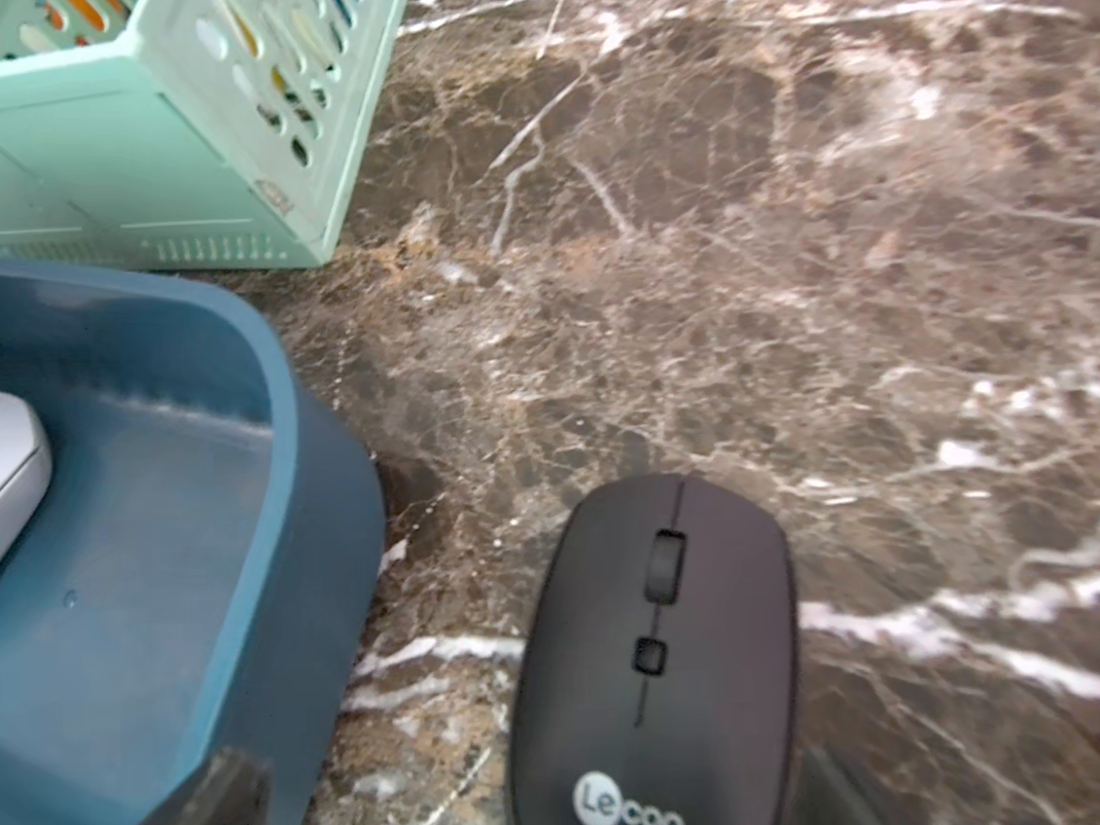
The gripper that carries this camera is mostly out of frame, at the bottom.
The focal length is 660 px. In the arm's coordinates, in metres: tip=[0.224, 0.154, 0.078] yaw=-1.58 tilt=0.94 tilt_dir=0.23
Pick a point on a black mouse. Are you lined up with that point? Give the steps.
Black mouse: pixel (657, 674)
Spot straight below the gripper: (582, 779)
Error right in the image ≈ 0.015 m
Error up in the image ≈ 0.018 m
Image right, in the arm's axes = (cos(yaw), sin(yaw)) = (cos(-1.58), sin(-1.58)) = (-0.009, -1.000)
Image up, in the arm's axes = (-sin(yaw), cos(yaw)) = (1.000, -0.009)
Move = error right × image right + error up × image up = 0.015 × (-0.009, -1.000) + 0.018 × (1.000, -0.009) = (0.018, -0.015) m
New position = tip + move = (0.224, 0.154) + (0.018, -0.015) = (0.242, 0.139) m
Distance to move = √(0.018² + (-0.015)²) = 0.023 m
Lined up (within 0.02 m)? 0.023 ≥ 0.02, so no
